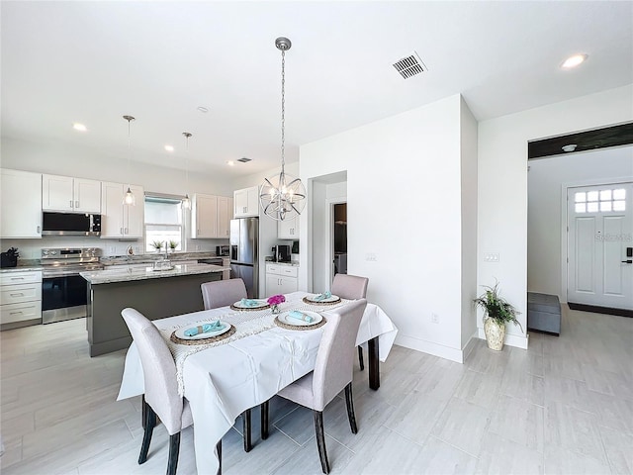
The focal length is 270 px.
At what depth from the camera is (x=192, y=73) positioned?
102 inches

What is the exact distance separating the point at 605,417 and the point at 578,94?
310 cm

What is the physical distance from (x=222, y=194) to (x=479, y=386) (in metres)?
6.60

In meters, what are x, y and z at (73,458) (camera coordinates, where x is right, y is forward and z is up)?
(-1.51, 1.66, -1.38)

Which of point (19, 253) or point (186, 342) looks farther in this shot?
point (19, 253)

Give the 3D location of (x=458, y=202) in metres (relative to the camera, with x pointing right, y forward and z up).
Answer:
(1.56, 2.93, 0.39)

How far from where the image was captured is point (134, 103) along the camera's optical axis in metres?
3.16

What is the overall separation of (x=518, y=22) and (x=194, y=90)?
2957mm

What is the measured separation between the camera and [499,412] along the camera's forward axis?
2088 millimetres

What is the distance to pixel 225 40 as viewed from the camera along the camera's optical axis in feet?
7.04

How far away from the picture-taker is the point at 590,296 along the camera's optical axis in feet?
16.7

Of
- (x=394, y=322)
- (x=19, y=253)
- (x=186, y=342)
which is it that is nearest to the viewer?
(x=186, y=342)

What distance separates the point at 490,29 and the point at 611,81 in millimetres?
1752

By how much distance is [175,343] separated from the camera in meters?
1.54

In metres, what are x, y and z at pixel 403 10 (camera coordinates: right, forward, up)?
(0.60, 1.86, 1.58)

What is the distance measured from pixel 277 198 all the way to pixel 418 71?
71.4 inches

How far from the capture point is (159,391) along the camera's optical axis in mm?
1377

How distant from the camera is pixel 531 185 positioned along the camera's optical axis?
555 cm

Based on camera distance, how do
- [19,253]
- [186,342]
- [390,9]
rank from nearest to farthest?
[186,342]
[390,9]
[19,253]

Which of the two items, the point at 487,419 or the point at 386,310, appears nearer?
the point at 487,419

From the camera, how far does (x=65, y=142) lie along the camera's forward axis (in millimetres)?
4520

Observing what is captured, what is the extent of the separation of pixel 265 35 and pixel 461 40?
61.4 inches

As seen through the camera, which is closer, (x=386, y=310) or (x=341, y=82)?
(x=341, y=82)
